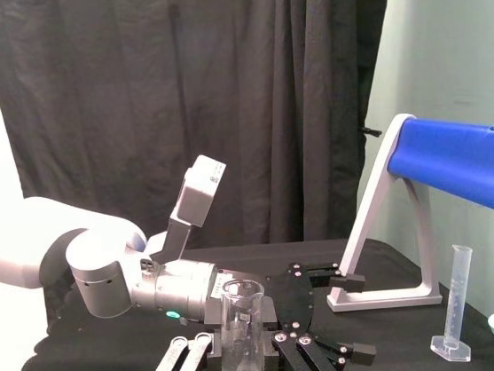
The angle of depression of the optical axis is 15 degrees.
